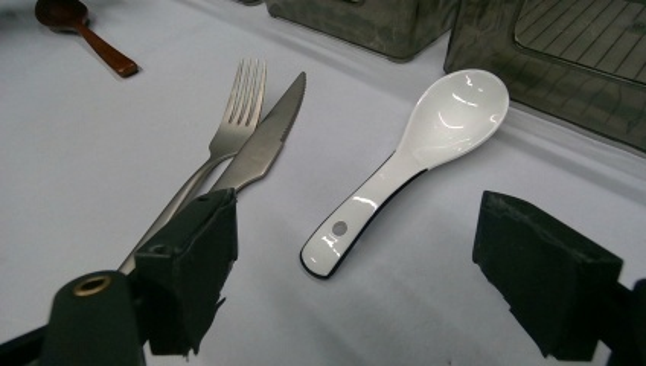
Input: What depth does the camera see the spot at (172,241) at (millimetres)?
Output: 64 mm
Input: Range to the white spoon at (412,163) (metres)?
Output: 0.152 m
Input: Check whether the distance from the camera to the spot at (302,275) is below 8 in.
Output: yes
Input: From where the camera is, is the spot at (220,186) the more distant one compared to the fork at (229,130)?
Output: no
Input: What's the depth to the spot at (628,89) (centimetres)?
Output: 14.5 cm
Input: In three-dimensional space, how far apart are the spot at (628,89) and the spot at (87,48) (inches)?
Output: 14.9 in
